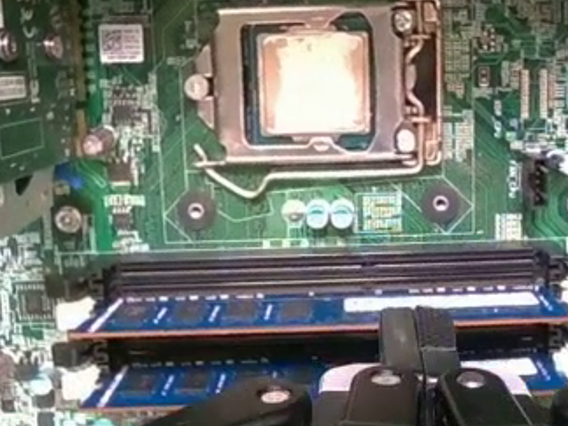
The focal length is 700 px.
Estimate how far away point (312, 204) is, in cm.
21.3
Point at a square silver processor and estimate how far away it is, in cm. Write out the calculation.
Pixel: (312, 93)
Edge pixels: (260, 82), (369, 82)
Apparent span = 369 - 260 = 109 px
True span ≈ 3.2 cm
Distance from the camera = focal length * true span / apparent span = 700 * 3.2 / 109 = 20.6 cm
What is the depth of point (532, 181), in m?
0.212
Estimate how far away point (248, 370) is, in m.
0.202
